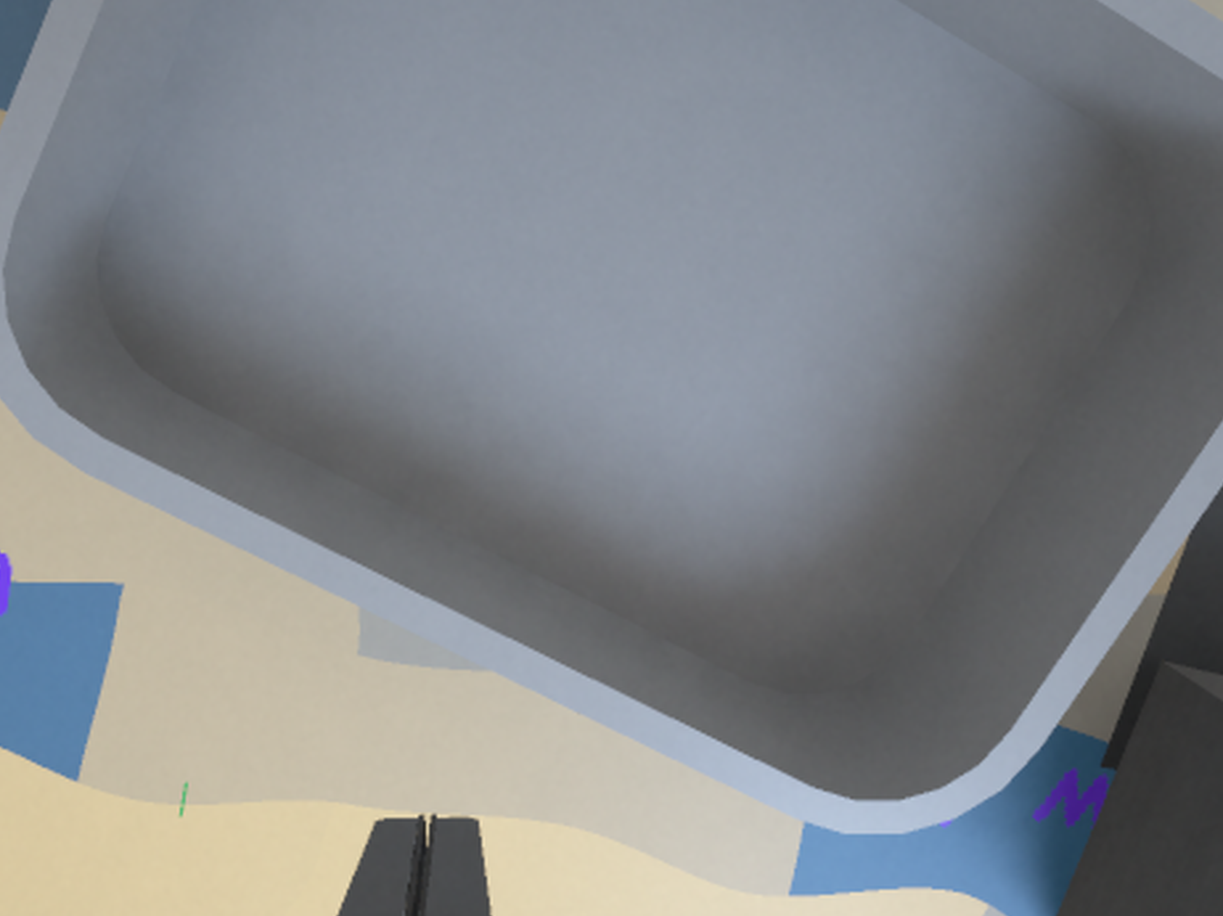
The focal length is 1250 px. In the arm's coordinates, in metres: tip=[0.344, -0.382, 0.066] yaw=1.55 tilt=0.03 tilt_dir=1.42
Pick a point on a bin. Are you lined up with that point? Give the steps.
Bin: pixel (641, 271)
Spot straight below the gripper: (440, 636)
Gap right in the image ≈ 0.042 m
Gap up in the image ≈ 0.059 m
Image right, in the arm's axes = (cos(yaw), sin(yaw)) = (cos(1.55), sin(1.55)) = (0.021, 1.000)
Image up, in the arm's axes = (-sin(yaw), cos(yaw)) = (-1.000, 0.021)
Move = gap right × image right + gap up × image up = 0.042 × (0.021, 1.000) + 0.059 × (-1.000, 0.021) = (-0.058, 0.043) m
Target = tip + move = (0.344, -0.382) + (-0.058, 0.043) = (0.286, -0.339) m
Distance to move = √((-0.058)² + 0.043²) = 0.072 m
Lined up (within 0.02 m)? 0.072 ≥ 0.02, so no
